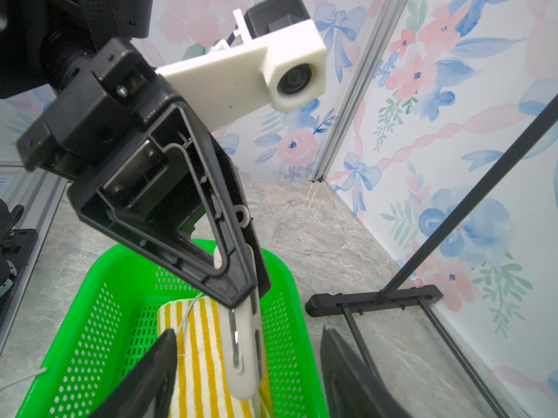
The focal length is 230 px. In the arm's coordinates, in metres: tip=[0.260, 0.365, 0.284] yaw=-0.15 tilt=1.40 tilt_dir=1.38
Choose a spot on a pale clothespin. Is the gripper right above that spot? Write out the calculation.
Pale clothespin: at (246, 356)
Where the gripper would land: (256, 342)
Error right in the picture: about -0.003 m
Error up in the picture: about -0.005 m
Picture right, in the arm's axes = (cos(yaw), sin(yaw)) = (cos(-0.15), sin(-0.15)) = (0.989, -0.149)
Picture up, in the arm's axes = (-sin(yaw), cos(yaw)) = (0.149, 0.989)
Move = error right * picture right + error up * picture up = -0.003 * (0.989, -0.149) + (-0.005) * (0.149, 0.989) = (-0.004, -0.004) m
Target = tip + move = (0.260, 0.365) + (-0.004, -0.004) = (0.256, 0.361) m
Distance to move = sqrt((-0.004)^2 + (-0.004)^2) = 0.006 m
Lined up (within 0.02 m)? 0.006 < 0.02, so yes
